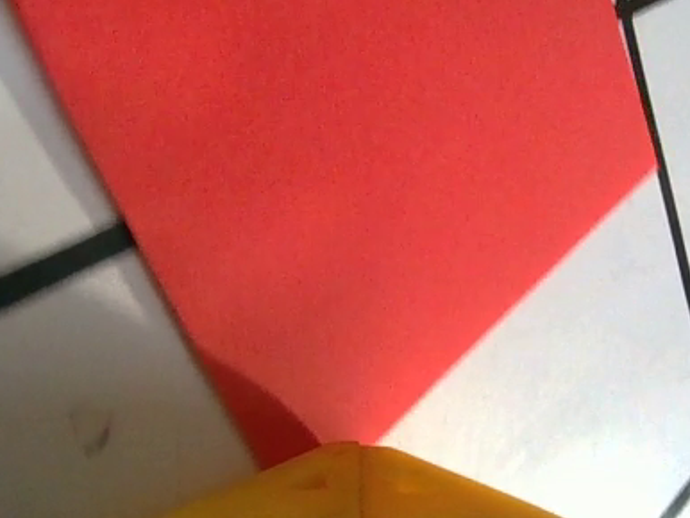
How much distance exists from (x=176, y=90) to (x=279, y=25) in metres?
0.017

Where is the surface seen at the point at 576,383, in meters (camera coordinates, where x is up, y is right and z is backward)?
(-0.022, 0.042, -0.128)

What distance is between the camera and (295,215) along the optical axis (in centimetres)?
9.1

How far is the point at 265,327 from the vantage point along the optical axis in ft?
0.293

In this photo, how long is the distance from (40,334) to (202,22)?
40 millimetres

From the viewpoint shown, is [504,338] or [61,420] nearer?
[61,420]

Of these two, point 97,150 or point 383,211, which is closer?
point 97,150

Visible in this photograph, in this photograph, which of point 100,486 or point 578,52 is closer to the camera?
point 100,486

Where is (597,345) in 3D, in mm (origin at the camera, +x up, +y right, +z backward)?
(-16, 47, -132)

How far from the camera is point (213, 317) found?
3.35 inches

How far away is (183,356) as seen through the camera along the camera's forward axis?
0.083m

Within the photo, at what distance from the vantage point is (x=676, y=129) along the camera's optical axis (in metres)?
0.147

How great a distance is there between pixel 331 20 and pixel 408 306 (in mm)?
42

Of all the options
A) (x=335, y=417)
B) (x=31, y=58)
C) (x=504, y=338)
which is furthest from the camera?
(x=504, y=338)

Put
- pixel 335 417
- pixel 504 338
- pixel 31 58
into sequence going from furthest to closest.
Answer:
pixel 504 338
pixel 335 417
pixel 31 58

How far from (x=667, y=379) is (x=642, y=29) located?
0.235ft

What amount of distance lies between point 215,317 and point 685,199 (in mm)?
111

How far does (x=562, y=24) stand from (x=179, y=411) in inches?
3.59

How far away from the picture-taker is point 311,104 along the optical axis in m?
0.092

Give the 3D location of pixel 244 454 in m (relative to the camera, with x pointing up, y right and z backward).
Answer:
(-0.024, -0.013, -0.089)

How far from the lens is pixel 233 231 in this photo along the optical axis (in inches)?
3.38

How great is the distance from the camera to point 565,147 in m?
0.124

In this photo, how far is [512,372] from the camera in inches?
4.63
